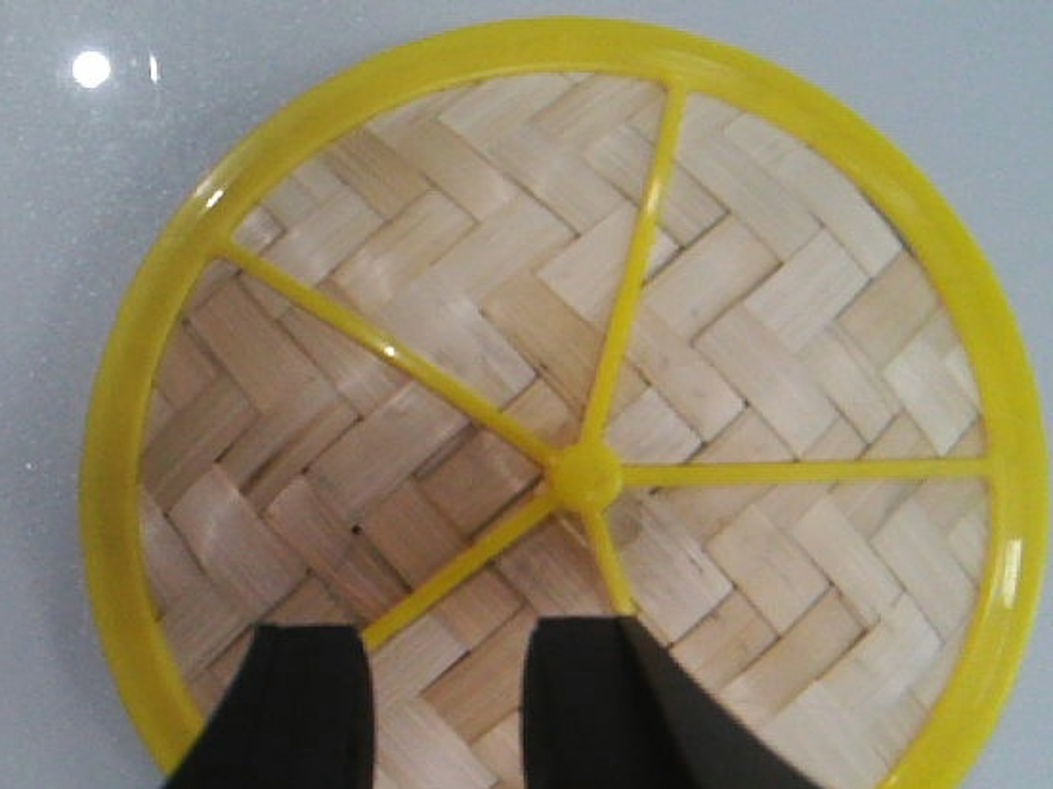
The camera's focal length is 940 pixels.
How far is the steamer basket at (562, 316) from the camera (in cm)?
21.2
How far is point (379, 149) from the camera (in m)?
0.215
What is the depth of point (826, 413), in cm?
20.4
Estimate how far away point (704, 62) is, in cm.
22.1
